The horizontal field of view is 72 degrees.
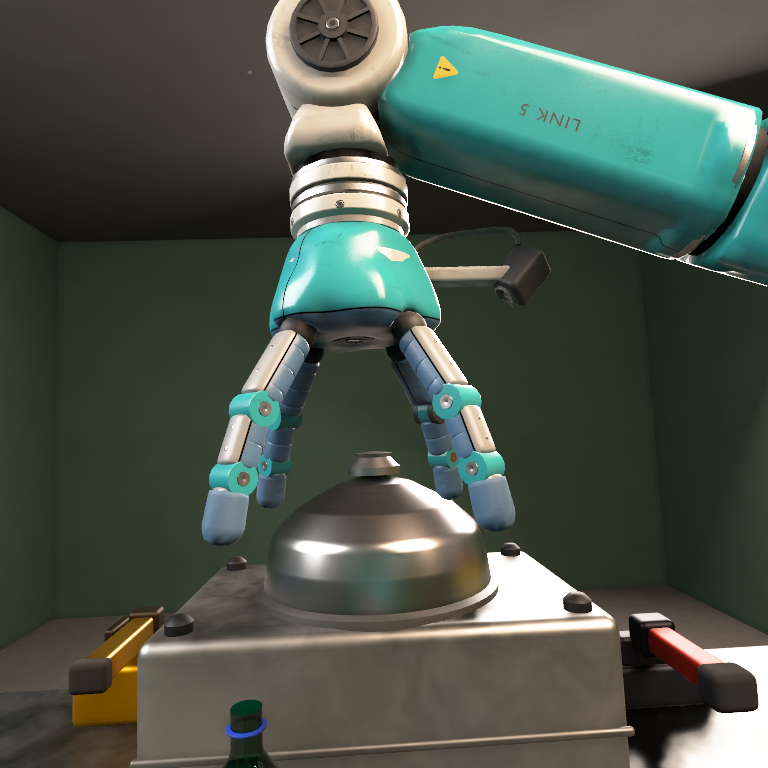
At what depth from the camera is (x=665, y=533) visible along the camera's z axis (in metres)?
3.876

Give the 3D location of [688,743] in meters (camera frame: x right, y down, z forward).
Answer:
(0.328, 0.387, 0.567)

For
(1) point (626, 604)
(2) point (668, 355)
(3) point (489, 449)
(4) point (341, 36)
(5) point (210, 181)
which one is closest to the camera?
(3) point (489, 449)

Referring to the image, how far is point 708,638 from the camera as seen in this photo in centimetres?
290.5

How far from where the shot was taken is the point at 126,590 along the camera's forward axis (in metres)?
3.701

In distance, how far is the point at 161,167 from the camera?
2.891 metres

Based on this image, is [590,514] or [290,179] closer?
[290,179]

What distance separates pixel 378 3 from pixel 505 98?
0.073m

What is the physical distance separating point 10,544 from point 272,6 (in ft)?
10.899

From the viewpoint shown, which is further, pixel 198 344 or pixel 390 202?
pixel 198 344

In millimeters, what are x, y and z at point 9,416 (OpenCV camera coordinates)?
(-2340, 203, 3289)

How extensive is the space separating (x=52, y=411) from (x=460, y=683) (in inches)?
161.95

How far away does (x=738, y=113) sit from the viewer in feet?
0.750

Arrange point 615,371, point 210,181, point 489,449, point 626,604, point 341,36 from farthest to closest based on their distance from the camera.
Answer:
point 615,371 > point 626,604 > point 210,181 > point 341,36 > point 489,449

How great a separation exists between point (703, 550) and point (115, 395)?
4182mm

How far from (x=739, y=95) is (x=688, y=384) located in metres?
1.777

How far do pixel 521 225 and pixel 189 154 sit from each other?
92.86 inches

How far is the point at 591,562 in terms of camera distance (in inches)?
151.99

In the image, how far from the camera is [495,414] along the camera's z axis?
3.930 meters

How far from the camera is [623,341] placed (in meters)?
4.025

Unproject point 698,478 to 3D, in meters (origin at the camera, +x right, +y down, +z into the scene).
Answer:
(2.075, 0.623, 3.472)

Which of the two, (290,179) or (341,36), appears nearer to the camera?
(341,36)

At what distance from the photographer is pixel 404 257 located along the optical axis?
245 mm
